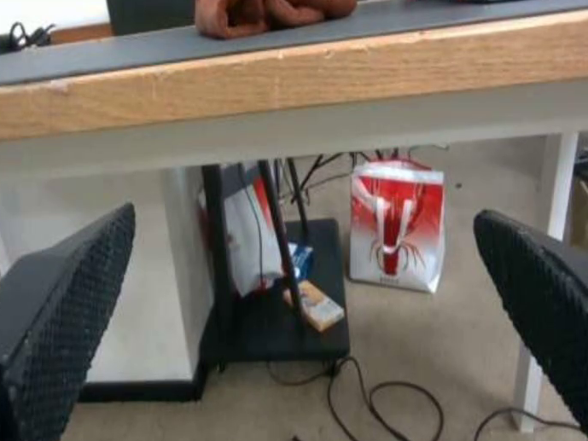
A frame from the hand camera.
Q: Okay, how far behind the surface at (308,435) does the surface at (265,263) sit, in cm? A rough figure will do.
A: 25
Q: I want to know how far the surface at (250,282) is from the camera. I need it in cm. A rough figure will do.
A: 126
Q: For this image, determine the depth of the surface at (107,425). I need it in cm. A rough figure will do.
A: 106
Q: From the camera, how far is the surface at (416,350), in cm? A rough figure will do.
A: 120
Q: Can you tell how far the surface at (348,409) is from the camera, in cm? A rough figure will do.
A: 108
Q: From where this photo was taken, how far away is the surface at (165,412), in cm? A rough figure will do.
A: 109
